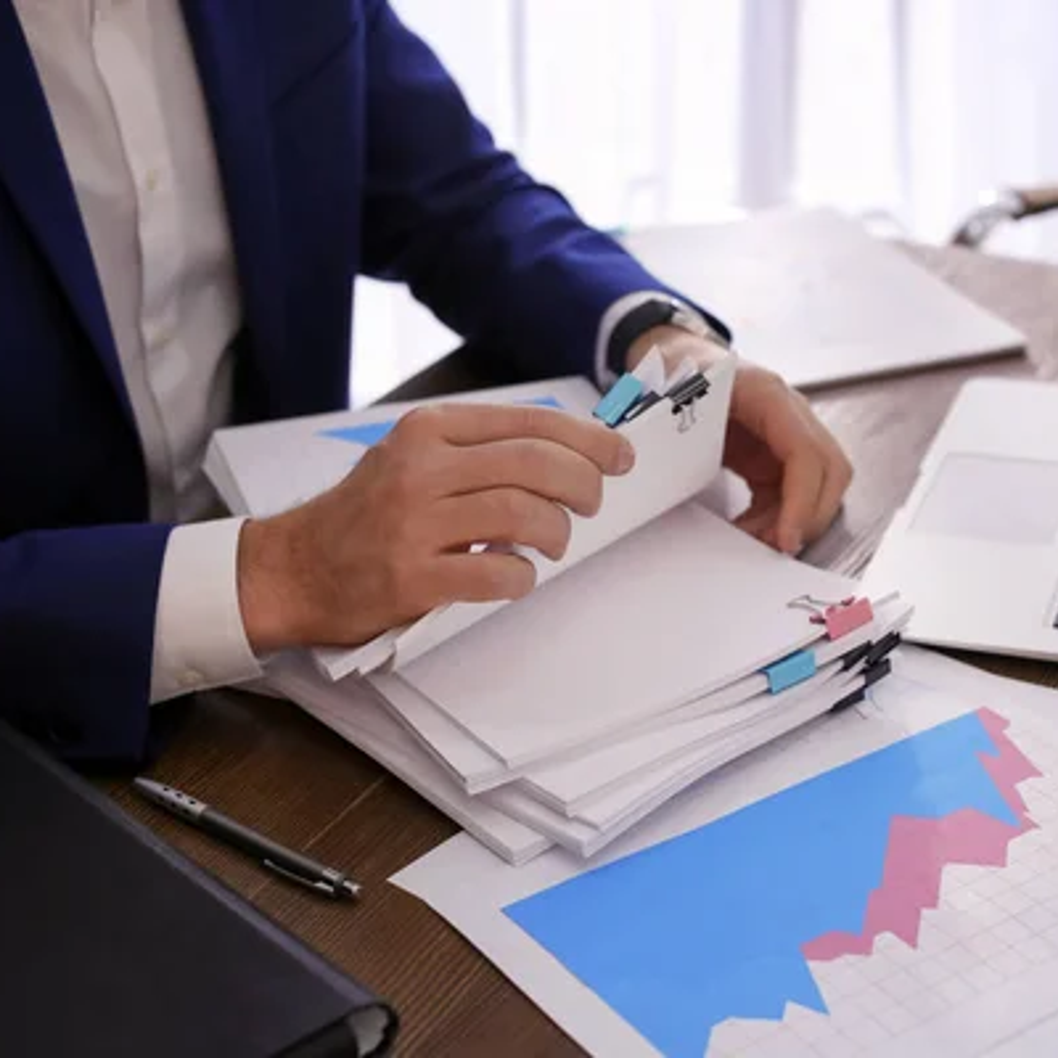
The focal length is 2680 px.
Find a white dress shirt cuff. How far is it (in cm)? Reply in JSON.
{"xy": [199, 614], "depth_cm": 126.7}
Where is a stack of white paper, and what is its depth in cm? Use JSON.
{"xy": [580, 641], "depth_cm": 129.3}
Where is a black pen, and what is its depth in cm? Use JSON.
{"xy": [249, 842], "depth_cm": 121.8}
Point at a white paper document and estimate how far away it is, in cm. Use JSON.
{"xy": [350, 435], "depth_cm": 145.7}
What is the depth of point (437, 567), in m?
1.246
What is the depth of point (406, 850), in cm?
122.2
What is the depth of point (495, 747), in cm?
121.7
